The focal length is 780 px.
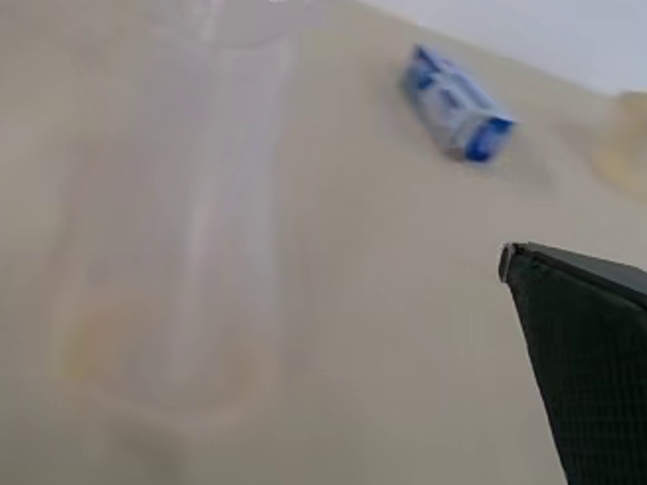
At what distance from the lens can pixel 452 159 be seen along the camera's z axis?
549mm

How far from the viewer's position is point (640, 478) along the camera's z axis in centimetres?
7.9

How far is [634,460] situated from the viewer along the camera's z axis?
0.262ft

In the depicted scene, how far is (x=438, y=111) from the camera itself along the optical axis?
1.886ft
